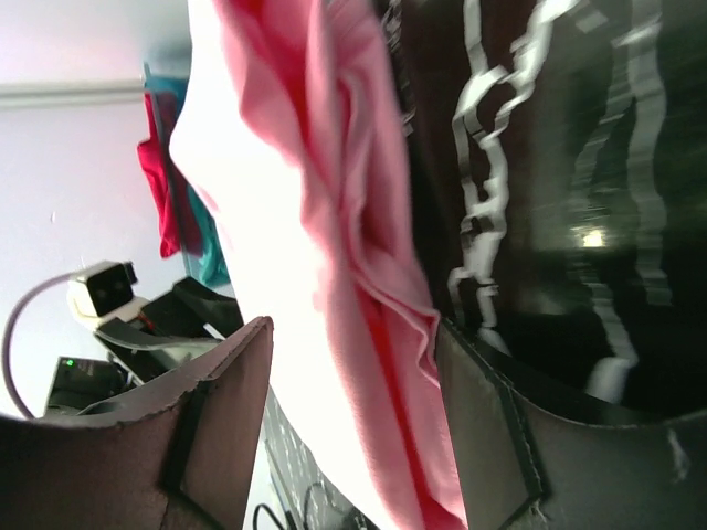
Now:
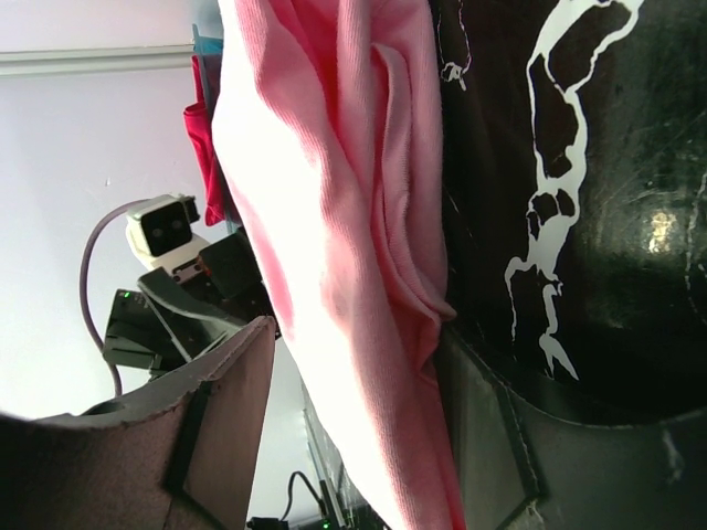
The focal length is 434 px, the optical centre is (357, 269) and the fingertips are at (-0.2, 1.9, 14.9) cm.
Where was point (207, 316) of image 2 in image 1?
[171, 345]
